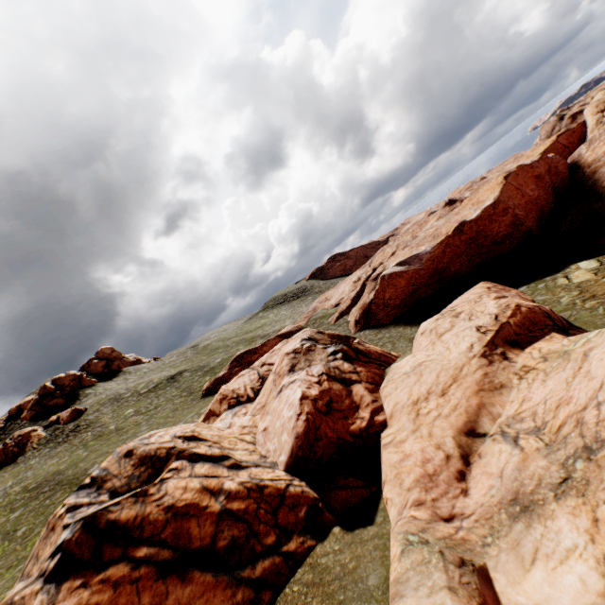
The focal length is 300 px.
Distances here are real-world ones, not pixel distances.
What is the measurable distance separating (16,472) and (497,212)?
2701 inches

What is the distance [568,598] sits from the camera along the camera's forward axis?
7734 millimetres

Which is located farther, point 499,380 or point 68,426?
point 68,426

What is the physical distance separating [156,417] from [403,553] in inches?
1469

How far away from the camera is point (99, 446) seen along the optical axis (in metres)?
36.4

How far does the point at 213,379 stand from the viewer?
4284cm

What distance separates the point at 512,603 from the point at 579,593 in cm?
175

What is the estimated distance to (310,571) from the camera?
41.1 feet

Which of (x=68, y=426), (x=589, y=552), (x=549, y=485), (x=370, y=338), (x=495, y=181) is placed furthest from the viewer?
(x=68, y=426)

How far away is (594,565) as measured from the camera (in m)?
7.78

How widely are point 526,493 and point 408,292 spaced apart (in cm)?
2761

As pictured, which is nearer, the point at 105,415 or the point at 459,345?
the point at 459,345

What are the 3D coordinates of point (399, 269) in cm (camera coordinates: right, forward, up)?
(1156, 3609, 389)

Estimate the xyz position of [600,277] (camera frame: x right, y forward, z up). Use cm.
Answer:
(2403, 2438, 202)

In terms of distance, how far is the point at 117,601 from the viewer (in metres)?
11.3

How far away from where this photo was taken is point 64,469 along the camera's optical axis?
111 feet

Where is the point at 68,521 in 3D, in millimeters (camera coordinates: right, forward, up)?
(-10834, 14008, -10134)

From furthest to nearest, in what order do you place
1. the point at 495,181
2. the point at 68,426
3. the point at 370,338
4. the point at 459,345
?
the point at 68,426, the point at 495,181, the point at 370,338, the point at 459,345

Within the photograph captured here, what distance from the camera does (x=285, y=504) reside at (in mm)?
14789

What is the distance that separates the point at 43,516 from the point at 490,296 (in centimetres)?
4150

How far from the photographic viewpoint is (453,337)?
68.5 ft

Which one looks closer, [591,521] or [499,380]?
[591,521]

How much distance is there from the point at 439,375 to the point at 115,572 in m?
17.8
